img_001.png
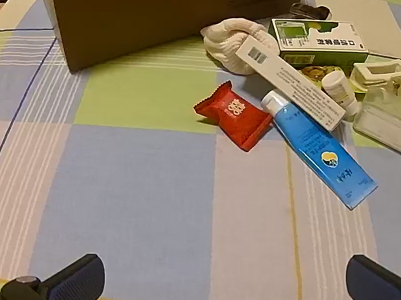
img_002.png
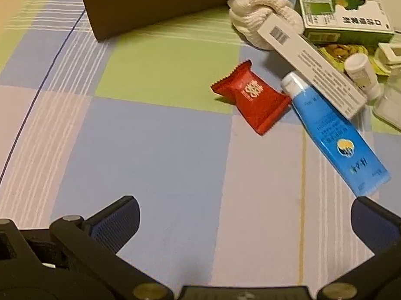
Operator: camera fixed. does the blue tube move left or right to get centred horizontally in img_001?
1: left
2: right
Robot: 1
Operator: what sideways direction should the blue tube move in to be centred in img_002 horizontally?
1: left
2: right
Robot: 1
